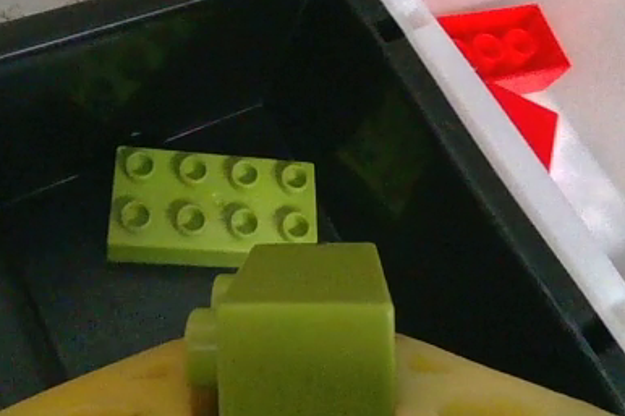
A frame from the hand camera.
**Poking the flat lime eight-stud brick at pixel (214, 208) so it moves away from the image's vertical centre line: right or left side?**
Right

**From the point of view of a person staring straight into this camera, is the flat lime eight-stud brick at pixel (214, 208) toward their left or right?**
Right

